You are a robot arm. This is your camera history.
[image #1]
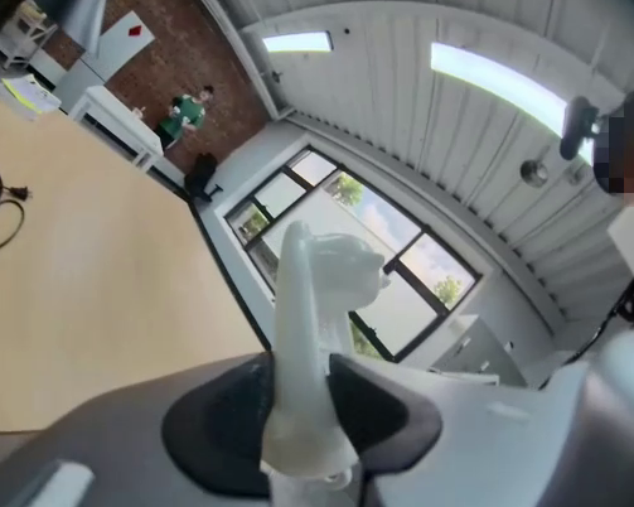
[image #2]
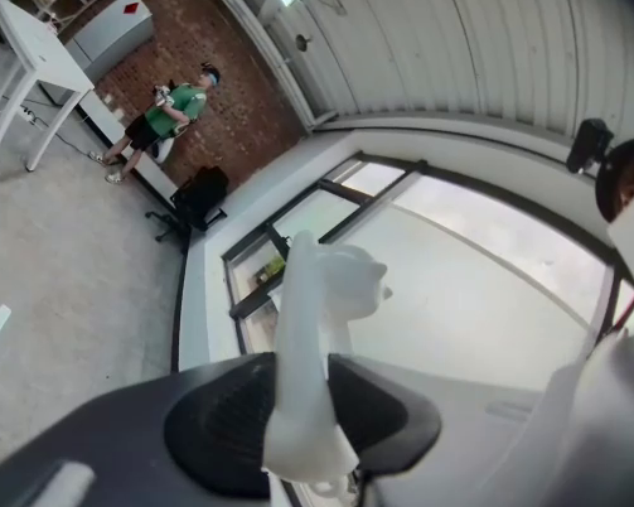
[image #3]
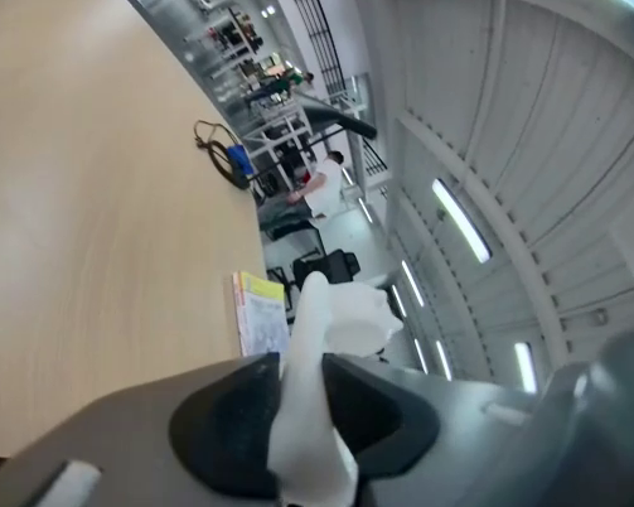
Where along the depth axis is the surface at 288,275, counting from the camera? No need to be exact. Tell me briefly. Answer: Roughly 9 feet from the viewpoint.
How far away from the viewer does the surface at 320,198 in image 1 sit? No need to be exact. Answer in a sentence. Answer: The camera is 9 feet from the surface at 320,198 in image 1.
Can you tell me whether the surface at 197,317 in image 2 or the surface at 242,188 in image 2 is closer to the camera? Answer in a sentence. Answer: The surface at 197,317 in image 2 is closest.
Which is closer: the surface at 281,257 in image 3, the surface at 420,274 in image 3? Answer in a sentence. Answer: The surface at 281,257 in image 3 is the nearer one.
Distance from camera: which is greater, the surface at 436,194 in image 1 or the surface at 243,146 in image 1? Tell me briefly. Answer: Farther: the surface at 243,146 in image 1
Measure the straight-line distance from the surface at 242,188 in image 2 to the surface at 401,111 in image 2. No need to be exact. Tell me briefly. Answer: Somewhere around 7 feet.
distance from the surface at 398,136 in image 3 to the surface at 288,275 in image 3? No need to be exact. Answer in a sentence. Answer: They're about 10 feet apart.
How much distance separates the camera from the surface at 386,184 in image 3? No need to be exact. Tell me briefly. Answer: Roughly 12 feet.
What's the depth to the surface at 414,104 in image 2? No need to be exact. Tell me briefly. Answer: Around 5 feet.
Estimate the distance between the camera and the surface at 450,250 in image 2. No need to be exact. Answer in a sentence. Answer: I'd say 3 feet.
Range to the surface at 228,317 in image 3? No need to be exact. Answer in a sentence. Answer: I'd estimate 1 foot.
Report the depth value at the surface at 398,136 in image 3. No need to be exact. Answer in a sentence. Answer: It's about 9 feet away.
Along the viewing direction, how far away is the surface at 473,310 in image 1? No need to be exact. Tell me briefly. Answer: 5 feet, roughly.
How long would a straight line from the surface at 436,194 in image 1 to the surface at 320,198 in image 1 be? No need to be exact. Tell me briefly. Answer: Around 5 feet, point to point.
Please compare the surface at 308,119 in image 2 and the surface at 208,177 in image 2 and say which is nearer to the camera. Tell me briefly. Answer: Looks like the surface at 208,177 in image 2.
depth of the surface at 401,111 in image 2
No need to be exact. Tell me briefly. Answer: Somewhere near 5 feet.
